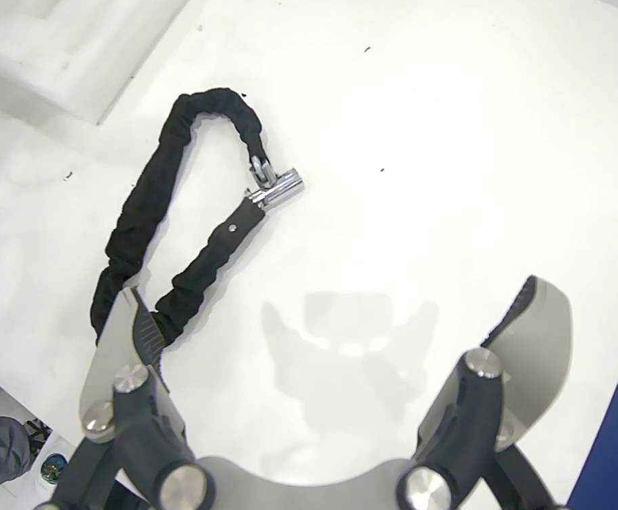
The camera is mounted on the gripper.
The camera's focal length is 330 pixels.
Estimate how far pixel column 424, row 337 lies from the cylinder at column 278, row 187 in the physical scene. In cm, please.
17.2 centimetres
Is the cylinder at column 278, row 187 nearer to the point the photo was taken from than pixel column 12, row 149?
yes
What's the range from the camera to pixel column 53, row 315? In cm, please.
30.3 centimetres
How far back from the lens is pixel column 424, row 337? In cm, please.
25.2 centimetres
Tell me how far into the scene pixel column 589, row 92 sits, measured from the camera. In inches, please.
10.9 inches
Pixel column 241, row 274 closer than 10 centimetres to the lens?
no
